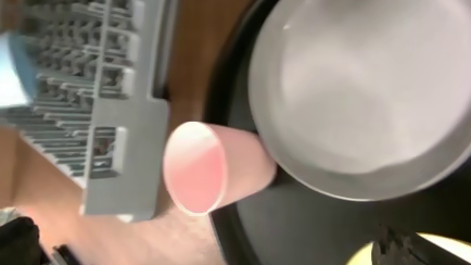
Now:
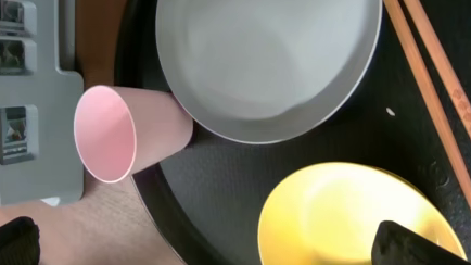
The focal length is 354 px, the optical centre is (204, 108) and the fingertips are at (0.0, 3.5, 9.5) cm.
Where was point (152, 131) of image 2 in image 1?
[239, 171]
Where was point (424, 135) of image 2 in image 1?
out of view
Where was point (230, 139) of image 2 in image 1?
[313, 189]
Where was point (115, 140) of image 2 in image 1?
[203, 174]
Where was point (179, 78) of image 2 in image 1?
[268, 122]
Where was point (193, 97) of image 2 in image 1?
[280, 142]
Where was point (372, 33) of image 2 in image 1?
out of view
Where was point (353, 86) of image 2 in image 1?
[458, 157]
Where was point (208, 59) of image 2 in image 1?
[299, 106]
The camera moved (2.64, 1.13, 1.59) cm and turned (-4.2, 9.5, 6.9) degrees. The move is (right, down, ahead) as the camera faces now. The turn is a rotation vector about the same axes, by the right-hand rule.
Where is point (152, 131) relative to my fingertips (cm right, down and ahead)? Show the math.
Match in image 1: (239, 171)
Lens distortion: small
Without the rotation = (239, 171) rotated by (4.2, -9.5, -6.9) degrees = (186, 143)
Shift in x = 186 − 152 = 34 px
Pixels from centre = 186 − 204 = -18 px
Depth = (focal length × move right − pixels from centre × move ahead) / shift = (354 × 2.64 − (-18) × 1.59) / 34 = (934.56 − (-28.62)) / 34 = 963.18 / 34 = 28.3 cm
Right of the camera = (x − centre x) × depth / focal length = (152 − 204) × 28.3 / 354 = -4.2 cm
Down from the camera = (y − centre y) × depth / focal length = (131 − 108) × 28.3 / 354 = 1.8 cm
From the fingertips = (right, down, depth) − fingertips = (-4.2, 1.8, 28.3) − (0.0, 3.5, 9.5) = (-4.2, -1.7, 18.8) cm
Between the fingers? no
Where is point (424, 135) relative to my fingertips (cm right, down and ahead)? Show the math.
Match in image 1: out of view, so can't triangulate
Estimated depth ≈ 22.0 cm
Right of the camera ≈ 13.9 cm
Down from the camera ≈ 1.7 cm
From the fingertips = (right, down, depth) − fingertips = (13.9, 1.7, 22.0) − (0.0, 3.5, 9.5) = (13.9, -1.8, 12.5) cm
Between the fingers? no
